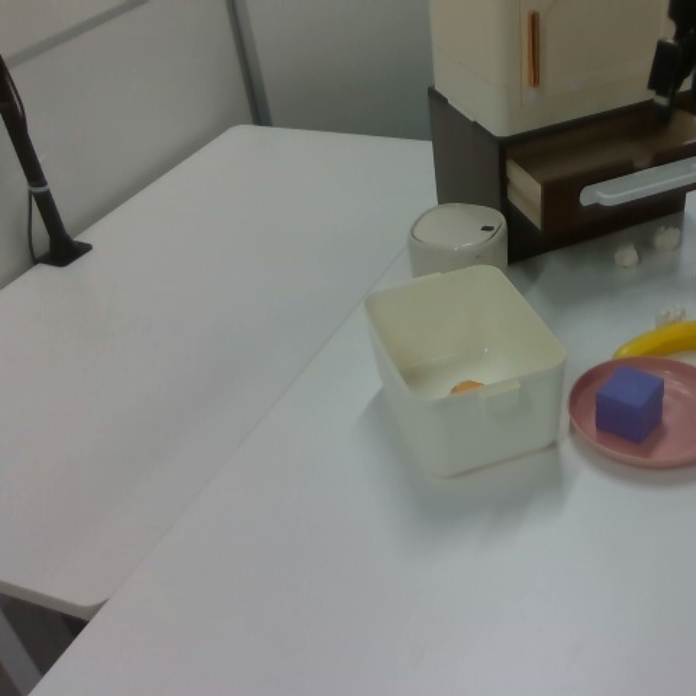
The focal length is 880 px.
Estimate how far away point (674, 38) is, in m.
1.03
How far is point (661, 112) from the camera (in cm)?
106.9
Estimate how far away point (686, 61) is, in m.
1.05
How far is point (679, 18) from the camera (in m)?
1.02
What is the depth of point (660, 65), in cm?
102.6
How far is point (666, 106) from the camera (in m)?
1.06
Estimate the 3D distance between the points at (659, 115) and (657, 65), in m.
0.07
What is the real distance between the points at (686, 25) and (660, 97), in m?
0.09
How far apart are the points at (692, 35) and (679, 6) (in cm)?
3.6
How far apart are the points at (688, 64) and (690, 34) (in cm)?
3.5
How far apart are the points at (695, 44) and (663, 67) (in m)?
0.05
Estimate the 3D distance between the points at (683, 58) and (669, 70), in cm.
3.9
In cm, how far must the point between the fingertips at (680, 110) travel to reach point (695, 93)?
4.5
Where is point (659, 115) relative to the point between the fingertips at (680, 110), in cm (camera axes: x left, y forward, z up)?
3.6, -4.1, -1.6
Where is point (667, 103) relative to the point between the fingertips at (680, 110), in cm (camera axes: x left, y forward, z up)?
2.8, -5.2, -0.5
